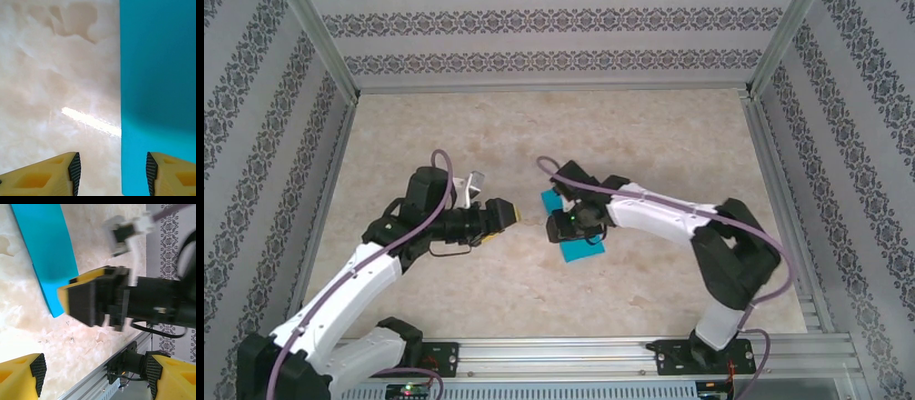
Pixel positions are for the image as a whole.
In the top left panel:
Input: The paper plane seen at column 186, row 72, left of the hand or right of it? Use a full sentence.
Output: To grasp the paper plane seen at column 186, row 72, the jaws have to slide right.
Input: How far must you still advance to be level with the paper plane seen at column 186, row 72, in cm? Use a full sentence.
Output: Counting only the direction the gripper points, the paper plane seen at column 186, row 72 is ahead of the jaw tips by 4.4 cm.
